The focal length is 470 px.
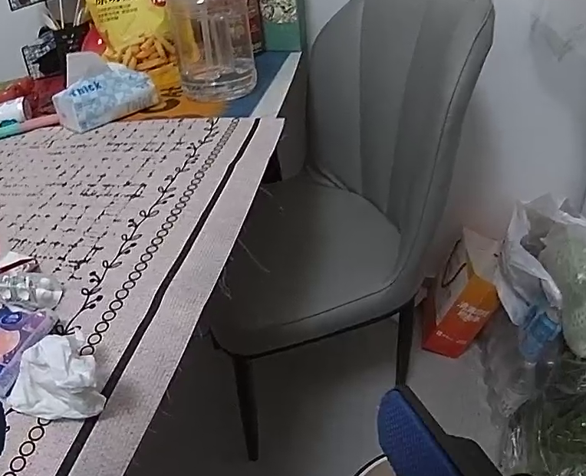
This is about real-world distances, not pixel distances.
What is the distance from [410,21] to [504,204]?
0.557m

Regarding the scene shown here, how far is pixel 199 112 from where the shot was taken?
66.0cm

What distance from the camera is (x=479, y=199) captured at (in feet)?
3.771

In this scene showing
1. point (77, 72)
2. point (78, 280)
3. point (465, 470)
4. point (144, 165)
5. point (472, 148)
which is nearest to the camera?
point (465, 470)

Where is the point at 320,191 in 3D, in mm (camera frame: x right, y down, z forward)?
(63, -102, 1041)

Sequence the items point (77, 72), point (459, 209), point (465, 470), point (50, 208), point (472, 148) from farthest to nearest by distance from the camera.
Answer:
1. point (459, 209)
2. point (472, 148)
3. point (77, 72)
4. point (50, 208)
5. point (465, 470)

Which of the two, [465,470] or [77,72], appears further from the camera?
[77,72]

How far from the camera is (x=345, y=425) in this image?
3.427 ft

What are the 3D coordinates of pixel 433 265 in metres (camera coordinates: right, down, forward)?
(0.396, 0.073, 1.277)

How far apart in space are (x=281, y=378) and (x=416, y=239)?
58.1 cm

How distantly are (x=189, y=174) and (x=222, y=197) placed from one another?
0.065 metres

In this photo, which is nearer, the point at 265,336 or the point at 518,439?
the point at 265,336

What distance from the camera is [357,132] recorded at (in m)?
0.981

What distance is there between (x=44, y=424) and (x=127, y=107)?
1.729 feet

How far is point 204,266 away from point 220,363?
883 millimetres

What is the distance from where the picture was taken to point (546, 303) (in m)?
0.865

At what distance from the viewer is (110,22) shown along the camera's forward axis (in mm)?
726

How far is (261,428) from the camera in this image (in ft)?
3.406

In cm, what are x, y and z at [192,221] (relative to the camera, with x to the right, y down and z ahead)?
(-9.0, -1.5, 41.7)

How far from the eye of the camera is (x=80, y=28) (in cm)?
86.4

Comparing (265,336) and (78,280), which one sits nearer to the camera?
(78,280)

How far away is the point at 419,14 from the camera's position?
2.594ft

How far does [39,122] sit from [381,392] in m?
0.964
